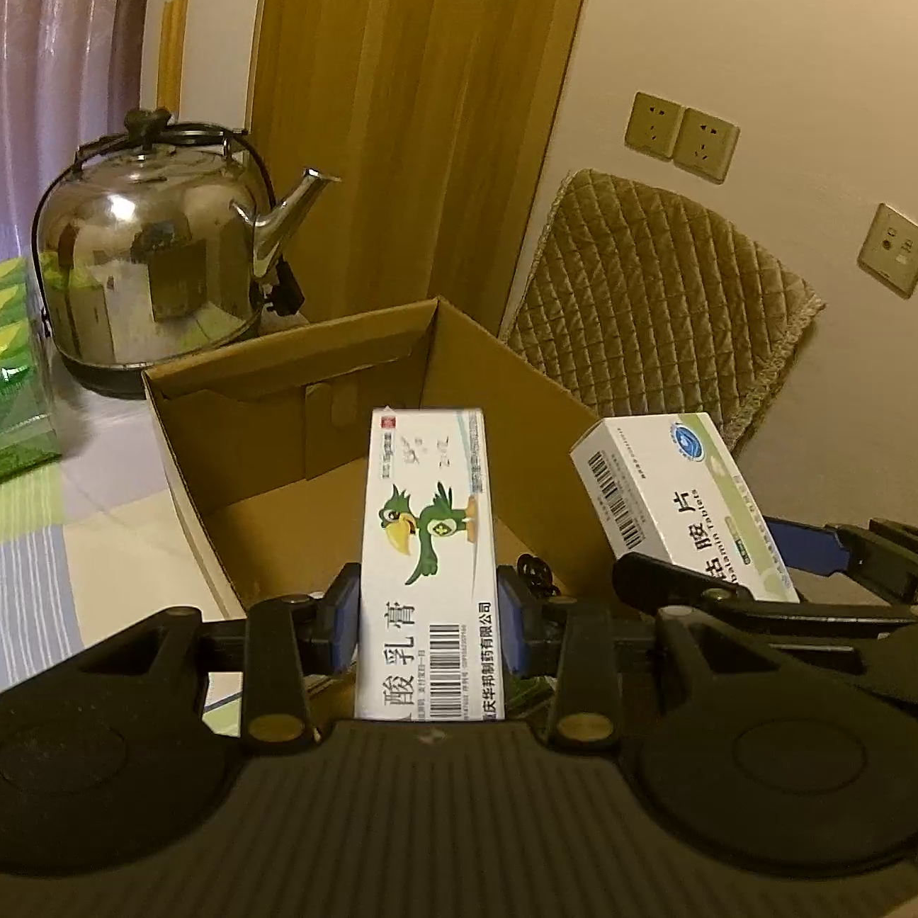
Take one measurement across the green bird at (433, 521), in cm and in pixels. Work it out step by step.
Physical span ≈ 2.6 cm
Opposite edges: (389, 540), (471, 506)
Span in the image = sqrt((471 - 389)^2 + (540 - 506)^2) = 89 px
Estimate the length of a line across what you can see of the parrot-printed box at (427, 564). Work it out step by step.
Physical span ≈ 3.7 cm
Opposite edges: (361, 564), (495, 565)
Span in the image = sqrt((495 - 361)^2 + (565 - 564)^2) = 134 px
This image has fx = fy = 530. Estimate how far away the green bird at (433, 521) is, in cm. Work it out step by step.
Depth = focal length * physical span / span in the image = 530 * 2.6 / 89 = 15.5 cm
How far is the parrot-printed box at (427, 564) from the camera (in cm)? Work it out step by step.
Depth = focal length * physical span / span in the image = 530 * 3.7 / 134 = 14.6 cm
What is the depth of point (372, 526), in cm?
14.9
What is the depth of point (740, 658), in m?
0.074
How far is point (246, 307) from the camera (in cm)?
46.4
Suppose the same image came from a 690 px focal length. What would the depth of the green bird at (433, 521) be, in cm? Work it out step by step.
Depth = focal length * physical span / span in the image = 690 * 2.6 / 89 = 20.2 cm
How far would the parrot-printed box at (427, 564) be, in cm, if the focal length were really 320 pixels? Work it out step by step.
Depth = focal length * physical span / span in the image = 320 * 3.7 / 134 = 8.8 cm
